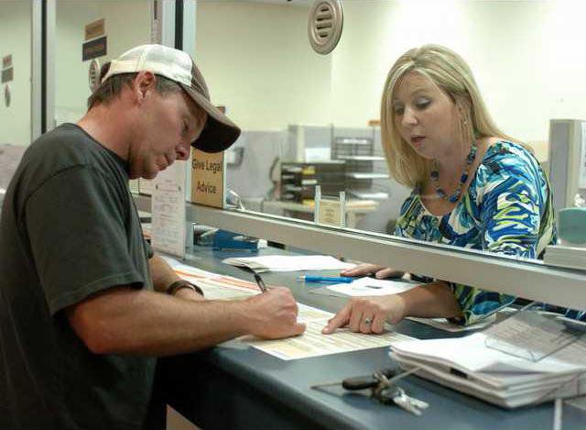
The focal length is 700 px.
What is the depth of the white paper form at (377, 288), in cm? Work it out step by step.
Edges: (326, 287), (414, 286)
Real size ≈ 22.1 cm
Apparent size = √((414 − 326)² + (287 − 286)²) = 88 px
Depth = focal length × real size / apparent size = 700 × 22.1 / 88 = 175.8 cm
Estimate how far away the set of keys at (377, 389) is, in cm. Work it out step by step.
Edges: (311, 385), (421, 413)
Real size ≈ 15.8 cm
Apparent size = √((421 − 311)² + (413 − 385)²) = 114 px
Depth = focal length × real size / apparent size = 700 × 15.8 / 114 = 97.0 cm
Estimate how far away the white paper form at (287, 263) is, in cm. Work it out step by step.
Edges: (224, 263), (348, 263)
Real size ≈ 37.4 cm
Apparent size = 348 − 224 = 124 px
Depth = focal length × real size / apparent size = 700 × 37.4 / 124 = 211.1 cm
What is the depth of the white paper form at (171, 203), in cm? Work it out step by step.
Edges: (175, 161), (174, 255)
Real size ≈ 29.7 cm
Apparent size = √((175 − 174)² + (255 − 161)²) = 94 px
Depth = focal length × real size / apparent size = 700 × 29.7 / 94 = 221.2 cm
